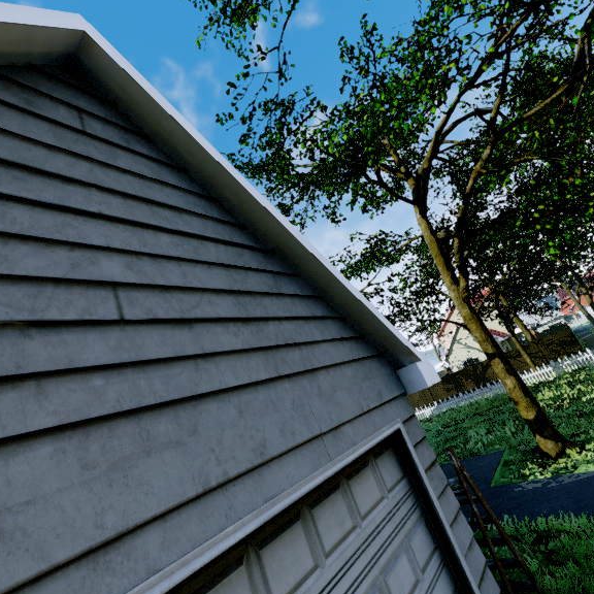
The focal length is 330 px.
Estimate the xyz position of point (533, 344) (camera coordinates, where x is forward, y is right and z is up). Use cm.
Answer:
(3061, 2215, -447)

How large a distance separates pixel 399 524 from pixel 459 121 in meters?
14.6

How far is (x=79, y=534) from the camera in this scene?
1305 millimetres

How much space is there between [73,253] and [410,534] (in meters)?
3.40

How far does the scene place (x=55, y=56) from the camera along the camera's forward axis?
96.2 inches

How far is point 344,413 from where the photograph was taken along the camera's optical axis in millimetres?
2859

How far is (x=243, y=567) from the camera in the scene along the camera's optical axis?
180cm

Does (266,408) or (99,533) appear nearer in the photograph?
(99,533)

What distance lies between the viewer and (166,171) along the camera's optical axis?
111 inches

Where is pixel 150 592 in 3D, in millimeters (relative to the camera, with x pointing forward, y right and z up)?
(1361, -598, -1203)

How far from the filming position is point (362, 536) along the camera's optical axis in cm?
249

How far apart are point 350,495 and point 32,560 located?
6.77ft

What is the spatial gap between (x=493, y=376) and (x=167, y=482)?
37685 millimetres

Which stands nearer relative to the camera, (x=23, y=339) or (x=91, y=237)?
(x=23, y=339)

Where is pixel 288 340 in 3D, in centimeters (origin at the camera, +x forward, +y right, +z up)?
(283, -7, -37)

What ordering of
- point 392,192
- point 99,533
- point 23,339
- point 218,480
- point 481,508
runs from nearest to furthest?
point 99,533 → point 23,339 → point 218,480 → point 481,508 → point 392,192

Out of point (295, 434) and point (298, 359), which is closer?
point (295, 434)

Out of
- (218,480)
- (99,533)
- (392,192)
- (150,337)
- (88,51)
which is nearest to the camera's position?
(99,533)

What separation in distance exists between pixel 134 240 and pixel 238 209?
1.17m

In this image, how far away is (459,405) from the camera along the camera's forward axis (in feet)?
77.9

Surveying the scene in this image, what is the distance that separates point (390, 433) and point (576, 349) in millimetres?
36900

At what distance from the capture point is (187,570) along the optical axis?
4.88ft

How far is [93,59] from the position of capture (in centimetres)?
257
